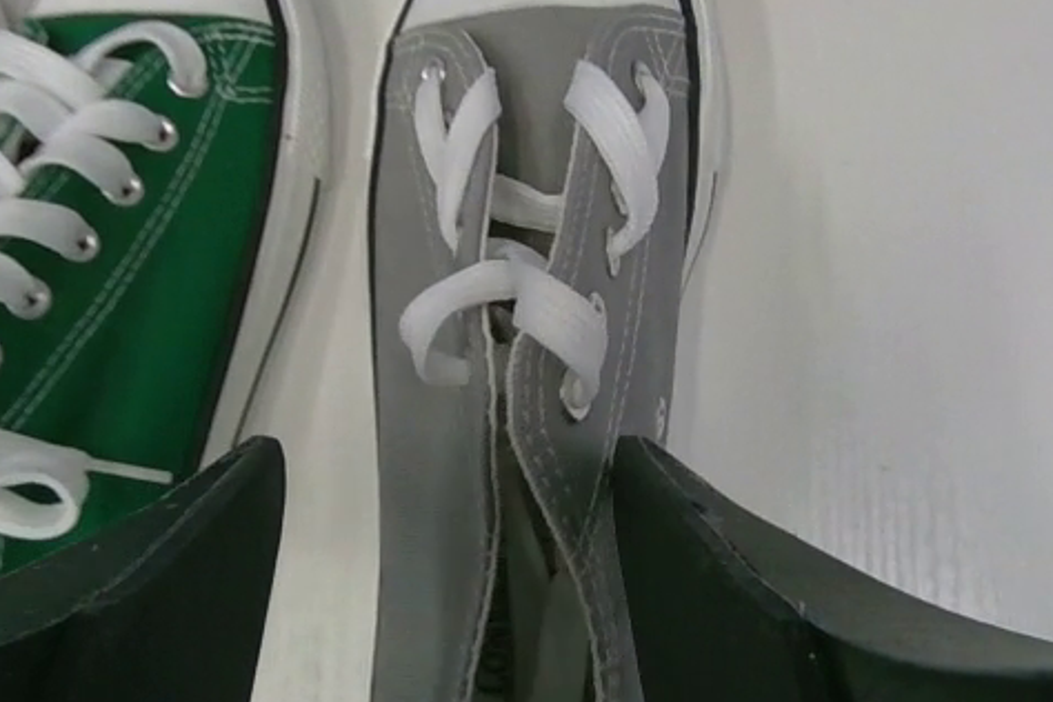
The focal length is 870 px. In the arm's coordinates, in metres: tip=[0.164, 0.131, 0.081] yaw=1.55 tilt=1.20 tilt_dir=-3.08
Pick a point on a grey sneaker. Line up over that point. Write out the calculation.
Grey sneaker: at (549, 149)
Spot straight below the gripper: (455, 461)
Gap right in the image ≈ 0.018 m
Gap up in the image ≈ 0.067 m
Image right, in the arm's axes = (cos(yaw), sin(yaw)) = (cos(1.55), sin(1.55)) = (0.021, 1.000)
Image up, in the arm's axes = (-sin(yaw), cos(yaw)) = (-1.000, 0.021)
Move = gap right × image right + gap up × image up = 0.018 × (0.021, 1.000) + 0.067 × (-1.000, 0.021) = (-0.067, 0.019) m
Goal = tip + move = (0.164, 0.131) + (-0.067, 0.019) = (0.097, 0.150) m
Distance to move = √((-0.067)² + 0.019²) = 0.070 m
Lined up already (within 0.02 m)? 0.070 ≥ 0.02, so no
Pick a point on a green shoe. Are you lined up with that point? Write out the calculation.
Green shoe: at (72, 334)
Spot straight below the gripper: (455, 461)
Gap right in the image ≈ -0.091 m
Gap up in the image ≈ 0.034 m
Image right, in the arm's axes = (cos(yaw), sin(yaw)) = (cos(1.55), sin(1.55)) = (0.021, 1.000)
Image up, in the arm's axes = (-sin(yaw), cos(yaw)) = (-1.000, 0.021)
Move = gap right × image right + gap up × image up = -0.091 × (0.021, 1.000) + 0.034 × (-1.000, 0.021) = (-0.036, -0.090) m
Goal = tip + move = (0.164, 0.131) + (-0.036, -0.090) = (0.128, 0.041) m
Distance to move = √((-0.036)² + (-0.090)²) = 0.097 m
Lined up (within 0.02 m)? 0.097 ≥ 0.02, so no
